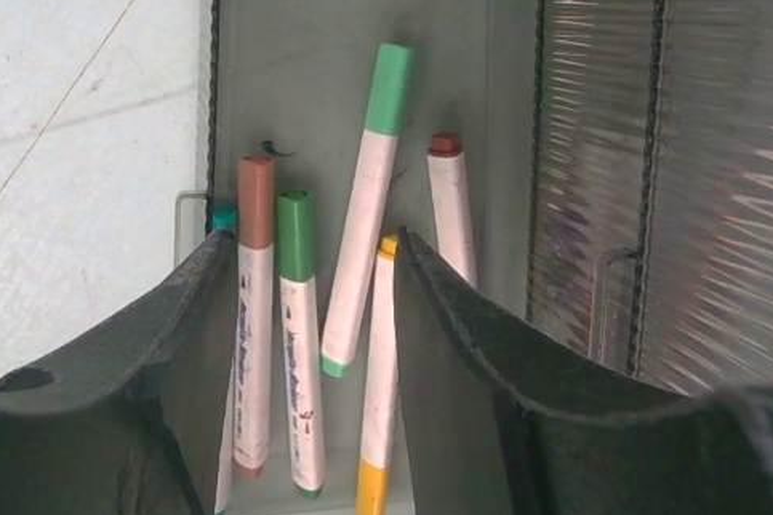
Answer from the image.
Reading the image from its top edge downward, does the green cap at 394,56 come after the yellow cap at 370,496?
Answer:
no
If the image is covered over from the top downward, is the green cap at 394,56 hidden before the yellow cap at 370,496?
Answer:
yes
